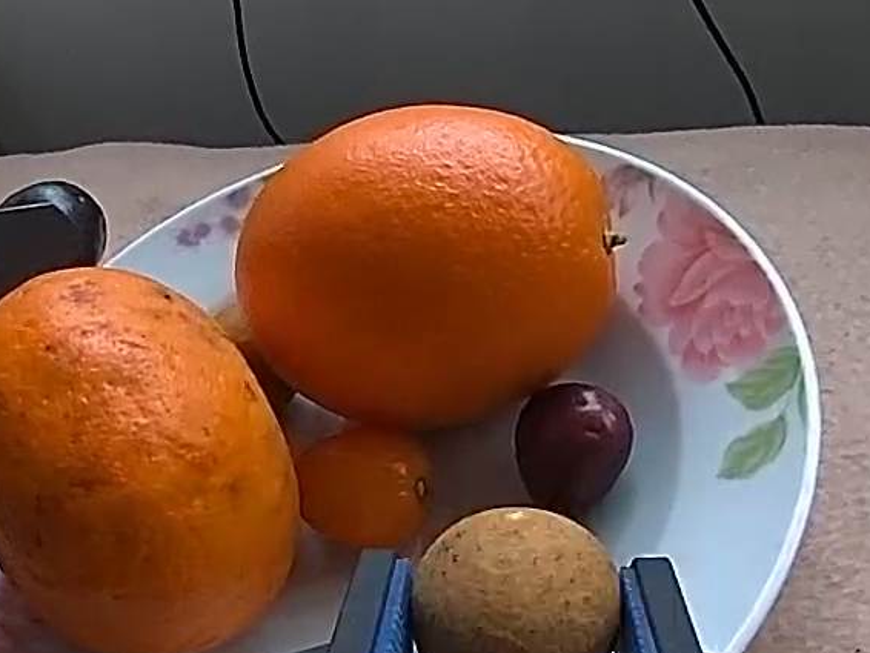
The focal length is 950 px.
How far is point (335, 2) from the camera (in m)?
0.417
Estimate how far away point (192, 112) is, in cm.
49.4
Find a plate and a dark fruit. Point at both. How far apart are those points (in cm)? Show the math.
Plate: at (706, 354), depth ~ 17.7 cm
Dark fruit: at (569, 430), depth ~ 17.0 cm
Offset across the image ~ 3.0 cm
Depth offset = 17.7 - 17.0 = 0.7 cm
Total distance = sqrt(offset across the image**2 + depth offset**2) = sqrt(3.0**2 + 0.7**2) = 3.1 cm
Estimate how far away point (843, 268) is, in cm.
21.5
